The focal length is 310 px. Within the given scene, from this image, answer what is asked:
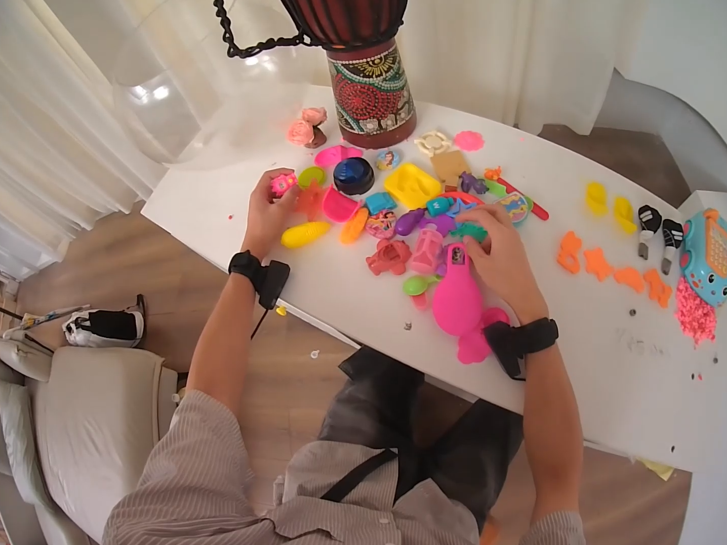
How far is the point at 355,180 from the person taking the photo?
48.8 centimetres

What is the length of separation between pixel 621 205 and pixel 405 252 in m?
0.40

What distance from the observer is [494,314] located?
386mm

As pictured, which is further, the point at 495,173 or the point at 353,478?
the point at 495,173

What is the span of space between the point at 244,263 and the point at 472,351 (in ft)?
1.10

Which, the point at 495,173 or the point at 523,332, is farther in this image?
the point at 495,173

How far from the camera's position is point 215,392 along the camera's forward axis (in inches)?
12.28

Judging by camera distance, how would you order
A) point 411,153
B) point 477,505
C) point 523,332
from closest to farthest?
point 523,332 → point 477,505 → point 411,153

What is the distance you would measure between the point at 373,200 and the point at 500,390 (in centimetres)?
33.4

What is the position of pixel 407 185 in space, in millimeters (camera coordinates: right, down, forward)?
(69, -140, 487)

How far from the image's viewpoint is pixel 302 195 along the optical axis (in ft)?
1.67

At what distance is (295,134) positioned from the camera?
51.8 cm

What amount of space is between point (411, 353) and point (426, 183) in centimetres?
26.4

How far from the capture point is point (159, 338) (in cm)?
116.5

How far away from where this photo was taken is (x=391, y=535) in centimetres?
24.9

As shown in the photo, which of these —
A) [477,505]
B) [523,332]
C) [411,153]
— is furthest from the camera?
[411,153]

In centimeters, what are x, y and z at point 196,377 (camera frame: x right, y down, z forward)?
(-19.6, 12.1, 31.1)

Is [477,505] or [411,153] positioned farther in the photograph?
[411,153]

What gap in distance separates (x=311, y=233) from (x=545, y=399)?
40.0 centimetres

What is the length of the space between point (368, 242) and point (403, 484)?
1.207 ft

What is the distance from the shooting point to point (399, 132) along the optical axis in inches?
20.22

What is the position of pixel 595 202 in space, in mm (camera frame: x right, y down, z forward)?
(389, -120, 409)

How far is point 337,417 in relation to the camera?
0.52 meters
